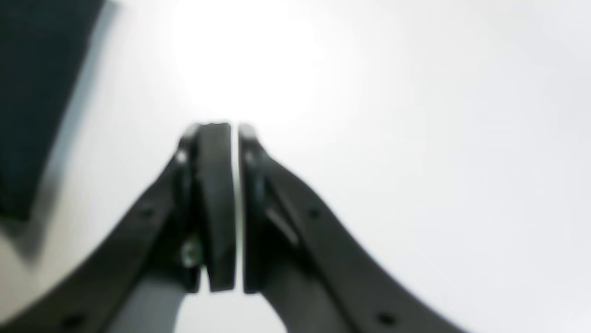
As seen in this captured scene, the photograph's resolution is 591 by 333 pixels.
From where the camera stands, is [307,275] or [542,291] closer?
[307,275]

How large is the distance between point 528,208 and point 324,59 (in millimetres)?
130

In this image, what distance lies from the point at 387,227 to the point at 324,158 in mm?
47

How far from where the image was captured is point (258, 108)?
8.98 inches

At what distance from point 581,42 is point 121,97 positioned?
262mm

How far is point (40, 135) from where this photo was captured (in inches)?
7.89

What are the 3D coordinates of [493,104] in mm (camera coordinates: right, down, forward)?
(103, -32, 232)

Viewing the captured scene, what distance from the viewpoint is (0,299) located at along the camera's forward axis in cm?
18.3

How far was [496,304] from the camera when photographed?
193 millimetres

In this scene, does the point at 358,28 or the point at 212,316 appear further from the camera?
the point at 358,28

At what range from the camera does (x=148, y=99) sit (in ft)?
0.749

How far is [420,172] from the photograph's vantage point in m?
0.216

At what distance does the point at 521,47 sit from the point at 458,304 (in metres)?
0.149

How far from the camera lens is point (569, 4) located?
26.0cm

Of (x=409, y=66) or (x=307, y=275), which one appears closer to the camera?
(x=307, y=275)

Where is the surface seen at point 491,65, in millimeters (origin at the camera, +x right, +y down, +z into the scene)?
(106, -55, 242)

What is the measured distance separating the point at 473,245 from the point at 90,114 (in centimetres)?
21.7

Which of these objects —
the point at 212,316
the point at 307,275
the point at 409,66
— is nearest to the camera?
the point at 307,275

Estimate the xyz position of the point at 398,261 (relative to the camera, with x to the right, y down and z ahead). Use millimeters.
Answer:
(48, 45, 198)

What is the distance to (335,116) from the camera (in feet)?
0.748

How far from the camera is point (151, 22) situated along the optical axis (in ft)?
0.823

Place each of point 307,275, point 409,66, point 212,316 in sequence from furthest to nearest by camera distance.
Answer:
1. point 409,66
2. point 212,316
3. point 307,275

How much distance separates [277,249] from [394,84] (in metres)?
0.173
